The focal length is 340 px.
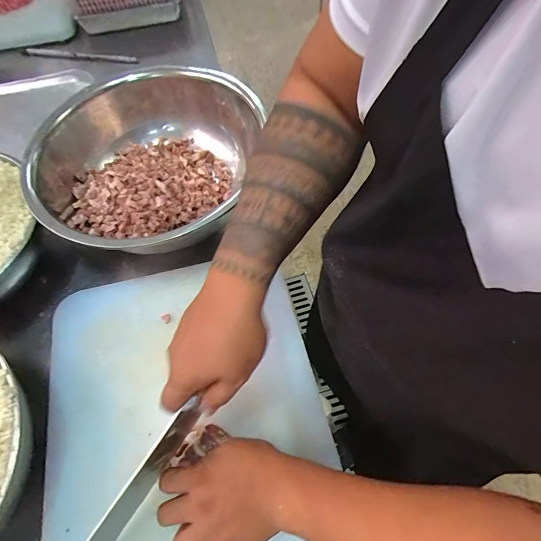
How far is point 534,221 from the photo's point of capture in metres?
0.16

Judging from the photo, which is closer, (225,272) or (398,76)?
(398,76)

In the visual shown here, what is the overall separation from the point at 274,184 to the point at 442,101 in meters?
0.17

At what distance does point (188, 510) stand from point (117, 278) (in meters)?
0.38

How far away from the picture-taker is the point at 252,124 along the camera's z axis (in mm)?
607

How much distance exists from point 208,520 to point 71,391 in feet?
0.81

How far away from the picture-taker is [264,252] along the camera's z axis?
0.29 metres

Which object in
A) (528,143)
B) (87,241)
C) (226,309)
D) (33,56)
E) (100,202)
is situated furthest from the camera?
(33,56)

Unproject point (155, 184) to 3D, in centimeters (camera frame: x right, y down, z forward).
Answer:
(-18.8, -14.1, 54.7)

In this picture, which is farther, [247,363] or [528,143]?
[247,363]

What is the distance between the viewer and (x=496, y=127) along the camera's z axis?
0.536ft

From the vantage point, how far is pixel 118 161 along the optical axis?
0.62 meters

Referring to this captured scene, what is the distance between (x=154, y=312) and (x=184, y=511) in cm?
25.1

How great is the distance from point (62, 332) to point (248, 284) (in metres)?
0.34

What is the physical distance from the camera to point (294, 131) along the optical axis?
31.4cm

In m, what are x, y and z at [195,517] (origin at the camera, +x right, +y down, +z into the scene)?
(-0.075, 0.246, 0.334)

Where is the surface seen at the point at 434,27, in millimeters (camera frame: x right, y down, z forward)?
(85, -125, 173)

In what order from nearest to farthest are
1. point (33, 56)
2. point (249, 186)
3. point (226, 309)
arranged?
point (226, 309)
point (249, 186)
point (33, 56)

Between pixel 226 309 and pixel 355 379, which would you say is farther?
pixel 355 379

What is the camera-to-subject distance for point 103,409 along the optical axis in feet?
1.42

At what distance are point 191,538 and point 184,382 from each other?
172 mm

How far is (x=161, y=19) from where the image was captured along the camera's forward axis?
909 millimetres

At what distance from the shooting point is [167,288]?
1.660 ft
